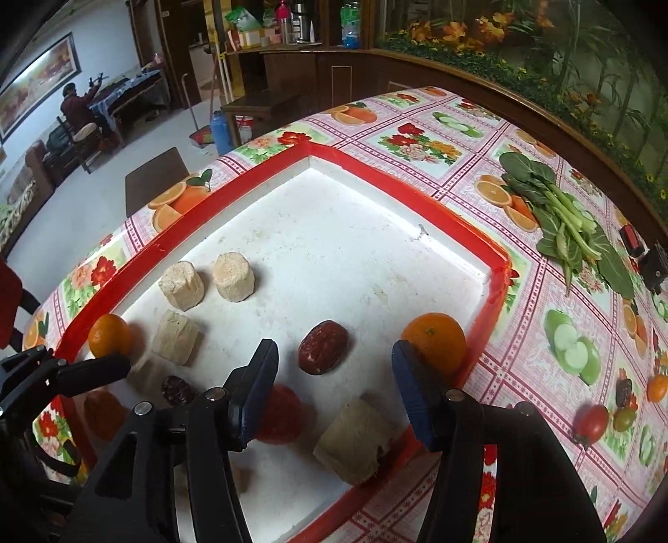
in this photo, which way does the red date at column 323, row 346 have to slide to end up at the orange at column 434, row 334: right or left?
=> Right.
Where the orange at column 434, row 334 currently is, that's where the tomato at column 282, row 423 should go; what's the move in the camera's left/right, up/down and forward/back directions? (Unit: cm)
=> 7.2 centimetres to the right, then 3.8 centimetres up, then 1.5 centimetres forward.
Would the red date turn out narrow enough for fingers spreading to 7 centimetres?
=> Yes.
